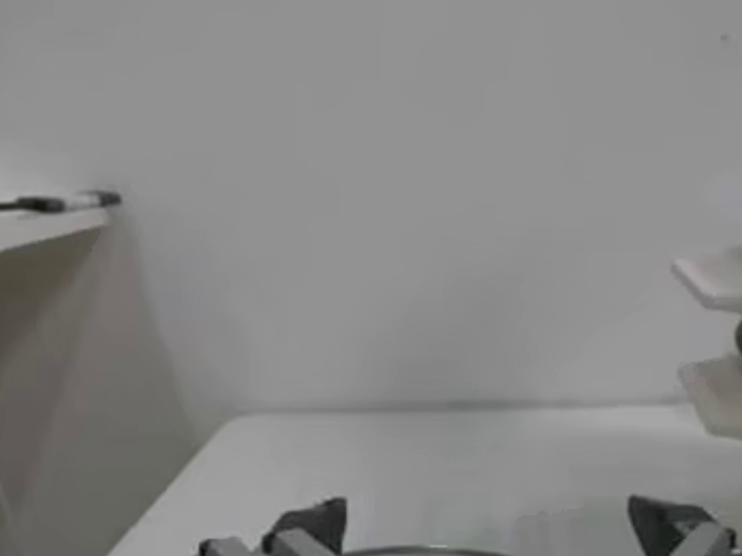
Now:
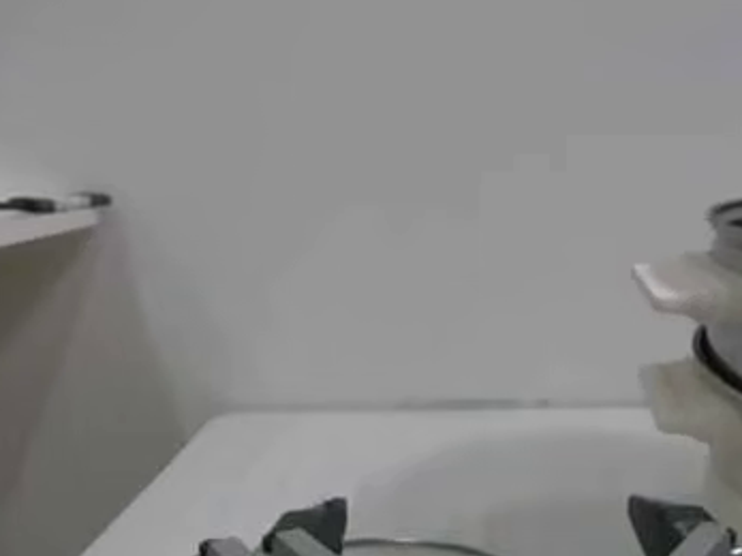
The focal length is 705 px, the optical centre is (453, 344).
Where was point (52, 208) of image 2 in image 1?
[61, 208]
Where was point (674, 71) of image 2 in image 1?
[700, 59]
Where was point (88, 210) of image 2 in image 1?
[98, 209]
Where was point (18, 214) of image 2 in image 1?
[27, 215]
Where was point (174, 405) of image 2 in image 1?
[187, 407]
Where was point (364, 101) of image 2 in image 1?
[380, 94]
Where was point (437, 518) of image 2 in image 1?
[464, 523]
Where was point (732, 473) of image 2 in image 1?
out of view
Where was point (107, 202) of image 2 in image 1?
[117, 201]
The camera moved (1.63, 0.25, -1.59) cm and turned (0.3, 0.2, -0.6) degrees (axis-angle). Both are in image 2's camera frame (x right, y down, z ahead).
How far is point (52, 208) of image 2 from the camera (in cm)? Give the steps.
In image 1: (61, 208)
Lens distortion: small
Corrected for the turn = (61, 208) rotated by (-0.3, -0.2, 0.6) degrees = (60, 207)
Disparity in x = 60 - 52 = 8 px, too small to triangulate
Estimated depth: about 61.2 cm
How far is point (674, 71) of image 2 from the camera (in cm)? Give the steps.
In image 1: (700, 59)
Lens distortion: small
Corrected for the turn = (700, 59) rotated by (-0.3, -0.2, 0.6) degrees = (700, 66)
Disparity in x = 700 - 674 = 26 px
Pixels from centre = 700 - 453 = 247 px
Depth = (focal length * move right - pixels from centre * move ahead) / disparity = (705 * 1.63 - 247 * (-1.59)) / 26 = (1149.15 - (-392.73)) / 26 = 1541.88 / 26 = 59.3 cm
